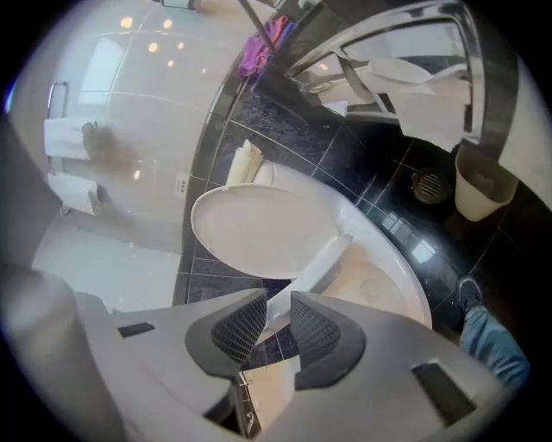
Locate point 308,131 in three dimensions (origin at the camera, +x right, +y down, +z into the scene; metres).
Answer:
(0.124, -0.369, 0.436)

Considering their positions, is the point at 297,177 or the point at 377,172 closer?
the point at 297,177

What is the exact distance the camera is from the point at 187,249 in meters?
0.625

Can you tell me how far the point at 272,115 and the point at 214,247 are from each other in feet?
1.625

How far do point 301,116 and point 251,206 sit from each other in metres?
0.390

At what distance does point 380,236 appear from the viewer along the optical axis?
12.48 inches

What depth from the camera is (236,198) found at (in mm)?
321

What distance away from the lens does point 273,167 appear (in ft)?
1.306

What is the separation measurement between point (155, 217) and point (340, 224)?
76.5 cm

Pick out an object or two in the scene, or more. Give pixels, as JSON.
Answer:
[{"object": "toilet seat", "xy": [323, 258]}]

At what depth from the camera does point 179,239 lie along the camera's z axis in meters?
0.571

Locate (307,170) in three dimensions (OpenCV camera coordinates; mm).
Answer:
(137, -247, 545)

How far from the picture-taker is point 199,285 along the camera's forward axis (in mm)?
562

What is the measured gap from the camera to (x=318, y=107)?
381 mm

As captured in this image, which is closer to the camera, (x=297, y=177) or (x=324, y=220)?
(x=324, y=220)

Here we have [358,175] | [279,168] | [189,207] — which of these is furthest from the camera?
[358,175]

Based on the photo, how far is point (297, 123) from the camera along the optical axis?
16.12 inches

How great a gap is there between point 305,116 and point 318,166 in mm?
220
